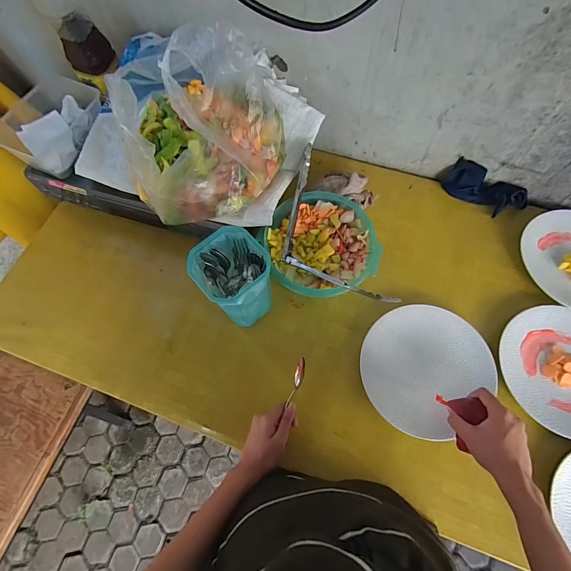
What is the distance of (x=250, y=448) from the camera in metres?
0.46

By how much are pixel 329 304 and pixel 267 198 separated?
0.699ft

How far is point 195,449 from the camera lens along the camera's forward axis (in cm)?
120.5

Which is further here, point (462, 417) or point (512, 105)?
point (512, 105)

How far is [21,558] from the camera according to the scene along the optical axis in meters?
1.09

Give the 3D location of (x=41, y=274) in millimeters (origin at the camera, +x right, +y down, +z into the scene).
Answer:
(-457, -20, 623)

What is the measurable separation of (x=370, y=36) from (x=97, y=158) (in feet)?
1.56

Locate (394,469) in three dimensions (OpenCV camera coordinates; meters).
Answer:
(0.161, 0.271, 0.491)

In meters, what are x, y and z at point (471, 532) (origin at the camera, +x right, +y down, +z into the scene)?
(0.259, 0.344, 0.464)

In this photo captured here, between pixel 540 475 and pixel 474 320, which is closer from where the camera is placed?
pixel 540 475

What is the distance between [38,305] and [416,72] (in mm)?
747

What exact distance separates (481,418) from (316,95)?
0.58m

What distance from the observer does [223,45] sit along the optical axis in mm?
435

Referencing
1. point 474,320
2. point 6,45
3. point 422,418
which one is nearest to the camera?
point 422,418

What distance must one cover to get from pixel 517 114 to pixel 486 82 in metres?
0.08

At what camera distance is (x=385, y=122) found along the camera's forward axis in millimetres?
614

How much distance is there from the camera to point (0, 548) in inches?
27.62

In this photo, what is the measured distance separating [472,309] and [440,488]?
0.946 ft

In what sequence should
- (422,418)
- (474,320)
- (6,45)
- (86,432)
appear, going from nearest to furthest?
(422,418) → (474,320) → (6,45) → (86,432)

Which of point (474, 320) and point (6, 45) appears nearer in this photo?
point (474, 320)

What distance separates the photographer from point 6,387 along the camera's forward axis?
2.618 feet

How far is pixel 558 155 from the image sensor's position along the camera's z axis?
0.56 meters

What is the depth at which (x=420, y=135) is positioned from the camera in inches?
24.10
